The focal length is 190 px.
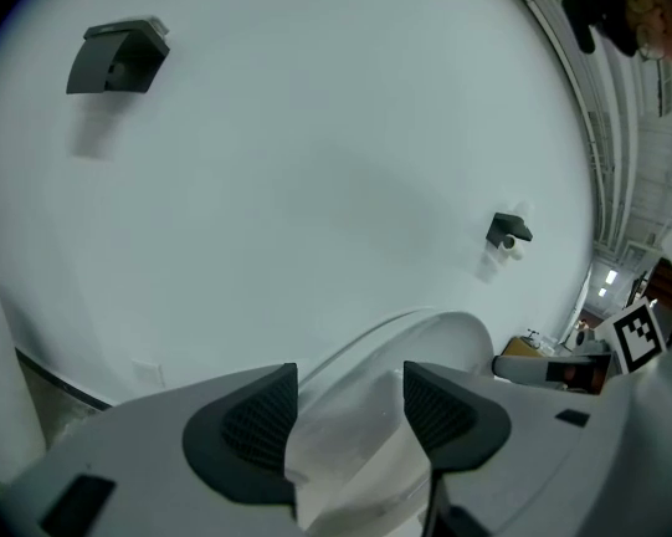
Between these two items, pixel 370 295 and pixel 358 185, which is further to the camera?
pixel 370 295

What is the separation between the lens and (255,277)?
0.368 m

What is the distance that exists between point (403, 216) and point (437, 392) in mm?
407

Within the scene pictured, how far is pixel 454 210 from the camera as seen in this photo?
1.461 feet

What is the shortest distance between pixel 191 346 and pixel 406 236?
57.9 cm

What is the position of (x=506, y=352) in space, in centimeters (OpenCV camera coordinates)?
(114.2, 57.7, 92.1)

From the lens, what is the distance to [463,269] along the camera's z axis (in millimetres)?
530

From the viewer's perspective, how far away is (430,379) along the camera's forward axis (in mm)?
66

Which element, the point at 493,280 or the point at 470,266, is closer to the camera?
the point at 470,266

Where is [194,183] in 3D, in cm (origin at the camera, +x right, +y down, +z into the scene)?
(-25.6, -15.2, 28.1)

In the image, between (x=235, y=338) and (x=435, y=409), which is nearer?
(x=435, y=409)

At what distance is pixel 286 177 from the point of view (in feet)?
1.057

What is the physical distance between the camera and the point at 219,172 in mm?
288

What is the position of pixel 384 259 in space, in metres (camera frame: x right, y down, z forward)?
(0.115, -0.022, 0.434)

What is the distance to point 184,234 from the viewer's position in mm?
303

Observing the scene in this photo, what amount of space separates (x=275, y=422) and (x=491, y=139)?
75.9cm

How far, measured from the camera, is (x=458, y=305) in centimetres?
58.5

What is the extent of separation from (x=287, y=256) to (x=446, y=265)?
1.453ft

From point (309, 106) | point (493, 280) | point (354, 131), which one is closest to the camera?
point (309, 106)

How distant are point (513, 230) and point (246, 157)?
0.753m

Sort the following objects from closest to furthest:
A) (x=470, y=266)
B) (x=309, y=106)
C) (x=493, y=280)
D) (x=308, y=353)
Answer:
(x=309, y=106), (x=308, y=353), (x=470, y=266), (x=493, y=280)

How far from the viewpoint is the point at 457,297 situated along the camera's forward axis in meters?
0.568

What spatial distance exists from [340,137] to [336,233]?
0.626 ft
